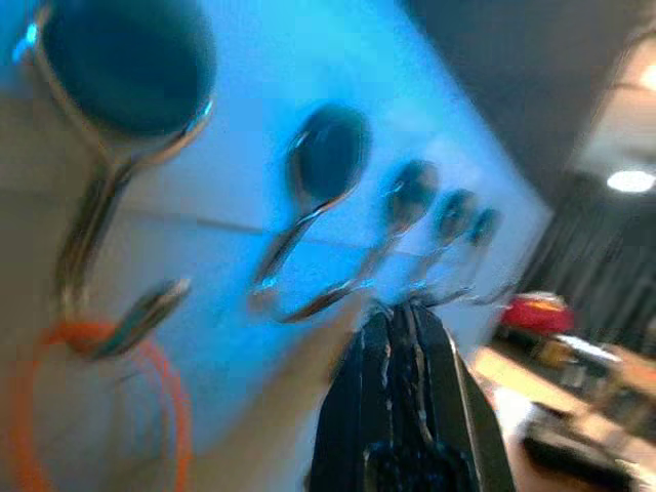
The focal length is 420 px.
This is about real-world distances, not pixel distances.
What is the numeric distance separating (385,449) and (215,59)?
65mm

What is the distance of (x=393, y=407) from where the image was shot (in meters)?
0.074

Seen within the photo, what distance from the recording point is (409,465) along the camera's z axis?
66 millimetres

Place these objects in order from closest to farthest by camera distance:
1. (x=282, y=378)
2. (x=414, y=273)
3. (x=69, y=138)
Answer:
(x=69, y=138) → (x=282, y=378) → (x=414, y=273)

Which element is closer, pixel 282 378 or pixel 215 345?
pixel 215 345

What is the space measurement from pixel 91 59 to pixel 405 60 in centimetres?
6.3

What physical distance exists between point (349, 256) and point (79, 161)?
6.3 centimetres

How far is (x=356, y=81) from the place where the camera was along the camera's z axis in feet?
0.267

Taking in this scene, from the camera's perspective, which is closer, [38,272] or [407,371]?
[38,272]

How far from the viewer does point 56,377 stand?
0.212 ft

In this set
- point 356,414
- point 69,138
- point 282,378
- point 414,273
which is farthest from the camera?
point 414,273

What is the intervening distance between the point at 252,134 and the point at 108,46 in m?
0.024

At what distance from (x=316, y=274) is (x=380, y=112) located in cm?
3.8

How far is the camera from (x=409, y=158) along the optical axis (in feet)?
0.341

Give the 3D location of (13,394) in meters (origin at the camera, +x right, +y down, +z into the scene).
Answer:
(-0.048, 0.023, 0.062)

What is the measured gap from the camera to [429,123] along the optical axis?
0.105 meters

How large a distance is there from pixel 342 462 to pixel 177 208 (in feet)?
0.154

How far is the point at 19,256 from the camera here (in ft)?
0.177

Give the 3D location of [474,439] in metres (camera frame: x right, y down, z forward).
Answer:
(0.024, 0.033, 0.070)

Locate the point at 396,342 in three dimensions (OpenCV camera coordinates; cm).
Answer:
(1.3, 2.1, 8.9)

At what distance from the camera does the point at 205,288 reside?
0.073 m

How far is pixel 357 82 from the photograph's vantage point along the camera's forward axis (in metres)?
0.082

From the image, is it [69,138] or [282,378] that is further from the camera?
[282,378]
